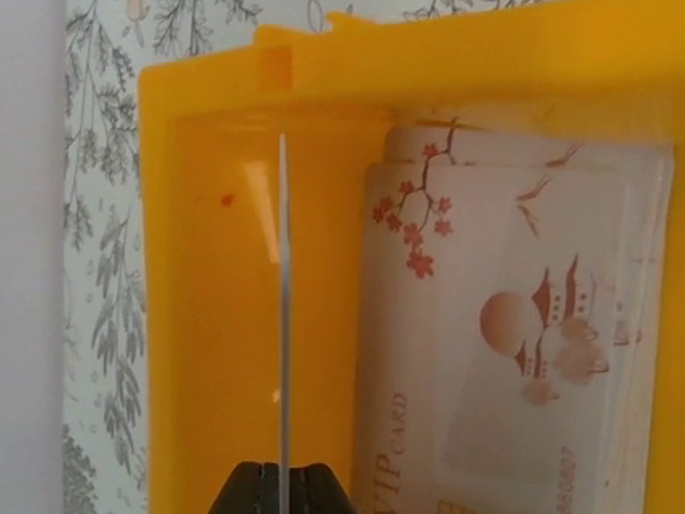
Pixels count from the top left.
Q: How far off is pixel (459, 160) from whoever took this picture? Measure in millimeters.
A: 136 millimeters from the camera.
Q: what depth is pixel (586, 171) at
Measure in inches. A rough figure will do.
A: Maybe 5 inches.
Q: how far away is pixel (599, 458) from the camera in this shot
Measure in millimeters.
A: 129 millimeters or so.
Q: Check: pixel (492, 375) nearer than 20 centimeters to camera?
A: Yes
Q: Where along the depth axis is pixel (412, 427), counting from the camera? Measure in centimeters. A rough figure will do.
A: About 15 centimeters.
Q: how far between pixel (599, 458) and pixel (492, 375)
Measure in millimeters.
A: Straight line: 23 millimeters.
